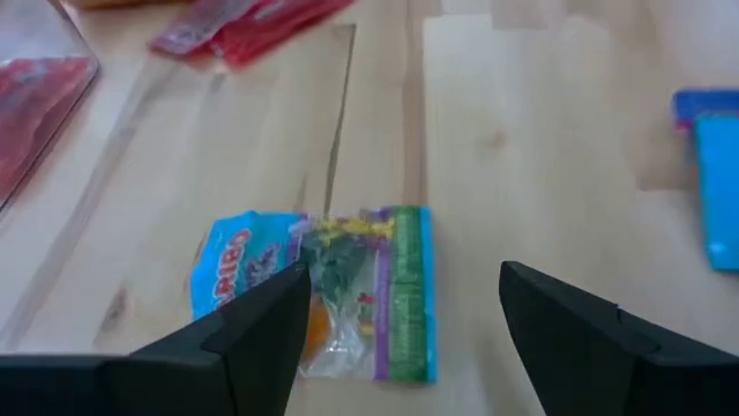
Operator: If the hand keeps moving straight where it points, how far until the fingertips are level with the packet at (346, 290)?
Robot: approx. 0.025 meters
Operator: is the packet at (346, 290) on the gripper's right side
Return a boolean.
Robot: false
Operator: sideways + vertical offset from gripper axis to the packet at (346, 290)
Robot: left by 0.020 meters, then down by 0.020 meters
